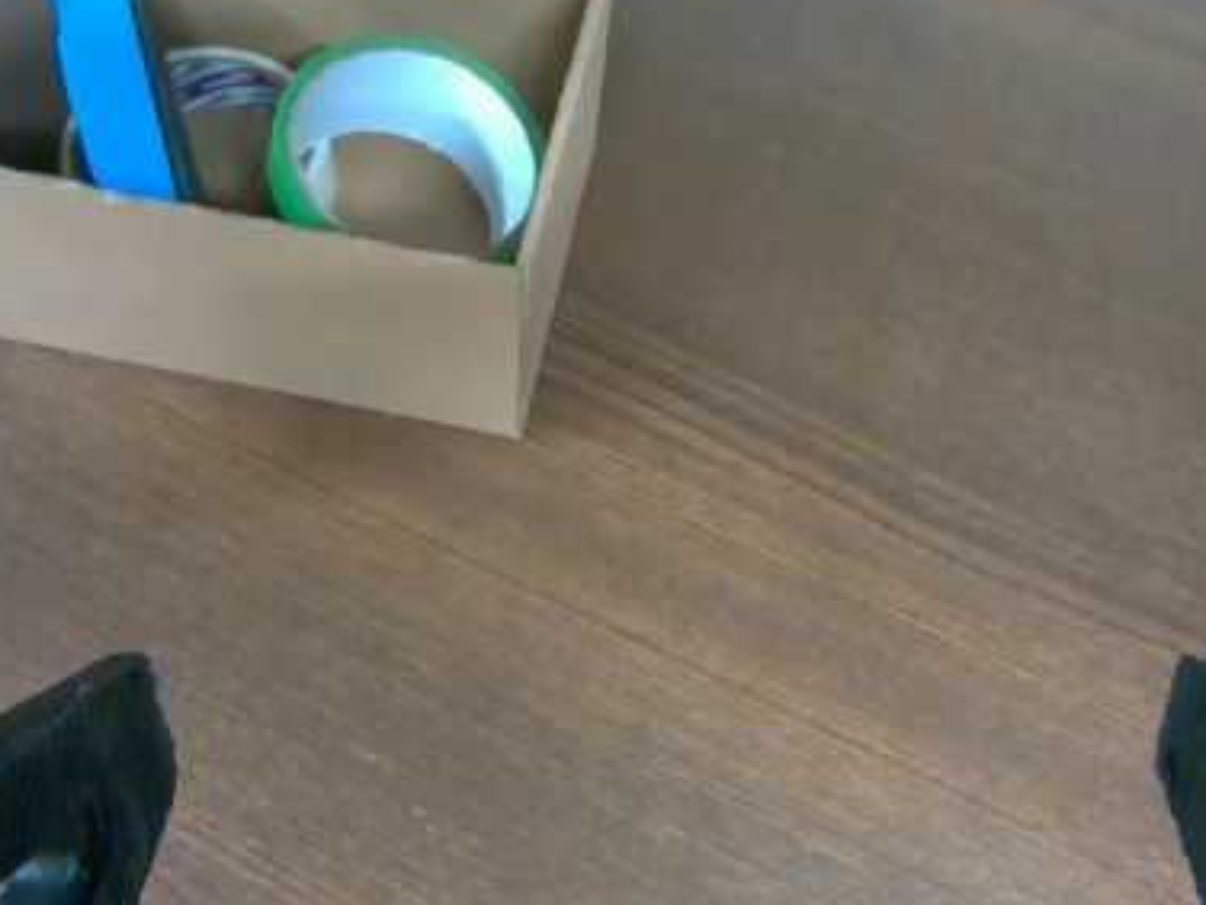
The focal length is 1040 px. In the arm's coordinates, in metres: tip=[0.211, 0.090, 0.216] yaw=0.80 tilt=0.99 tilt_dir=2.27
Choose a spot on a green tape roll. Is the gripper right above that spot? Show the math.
Green tape roll: pixel (402, 88)
Spot straight below the gripper: (552, 885)
Offset right in the image ≈ -0.071 m
Offset up in the image ≈ 0.238 m
Image right, in the arm's axes = (cos(yaw), sin(yaw)) = (cos(0.80), sin(0.80)) = (0.697, 0.717)
Image up, in the arm's axes = (-sin(yaw), cos(yaw)) = (-0.717, 0.697)
Move = offset right × image right + offset up × image up = -0.071 × (0.697, 0.717) + 0.238 × (-0.717, 0.697) = (-0.220, 0.115) m
New position = tip + move = (0.211, 0.090) + (-0.220, 0.115) = (-0.009, 0.205) m
Distance to move = √((-0.220)² + 0.115²) = 0.248 m
Lined up (within 0.02 m)? 0.248 ≥ 0.02, so no
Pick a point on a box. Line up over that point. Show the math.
Box: pixel (181, 287)
Spot straight below the gripper: (552, 885)
Offset right in the image ≈ -0.121 m
Offset up in the image ≈ 0.147 m
Image right, in the arm's axes = (cos(yaw), sin(yaw)) = (cos(0.80), sin(0.80)) = (0.697, 0.717)
Image up, in the arm's axes = (-sin(yaw), cos(yaw)) = (-0.717, 0.697)
Move = offset right × image right + offset up × image up = -0.121 × (0.697, 0.717) + 0.147 × (-0.717, 0.697) = (-0.190, 0.016) m
New position = tip + move = (0.211, 0.090) + (-0.190, 0.016) = (0.021, 0.106) m
Distance to move = √((-0.190)² + 0.016²) = 0.191 m
Already lined up (within 0.02 m)? 0.191 ≥ 0.02, so no
